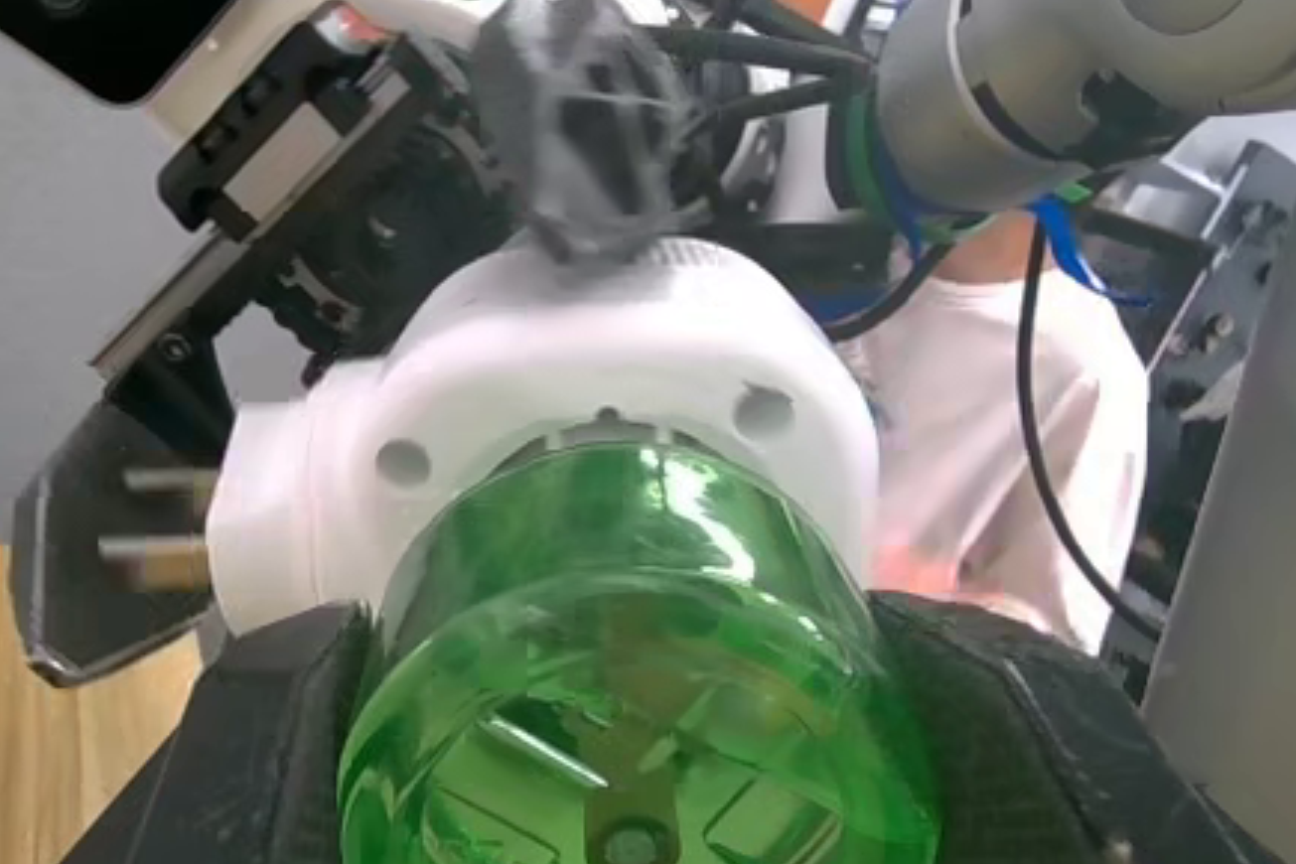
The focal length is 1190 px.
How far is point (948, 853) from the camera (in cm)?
8.3
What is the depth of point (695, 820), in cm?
8.5
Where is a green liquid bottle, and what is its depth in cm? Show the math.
Pixel: (642, 811)
Opposite edges: (343, 825), (895, 687)
Size in pixels = √((895 - 343)² + (825 - 687)²) = 569 px
Real size ≈ 4.0 cm
Depth = focal length × real size / size in pixels = 1190 × 4.0 / 569 = 8.4 cm
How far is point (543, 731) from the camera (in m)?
0.08
